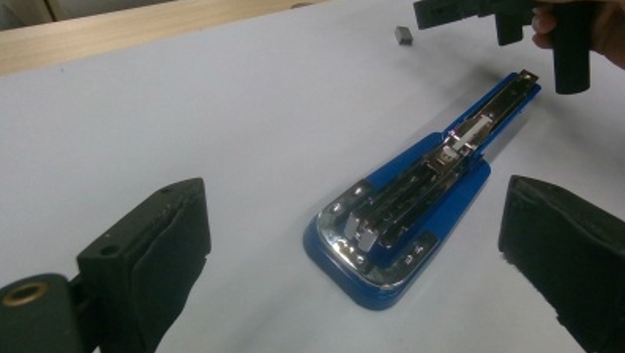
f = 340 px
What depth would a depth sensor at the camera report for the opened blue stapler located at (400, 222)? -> around 0.162 m
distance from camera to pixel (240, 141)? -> around 0.222 m
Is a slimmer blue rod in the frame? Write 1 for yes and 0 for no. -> 0
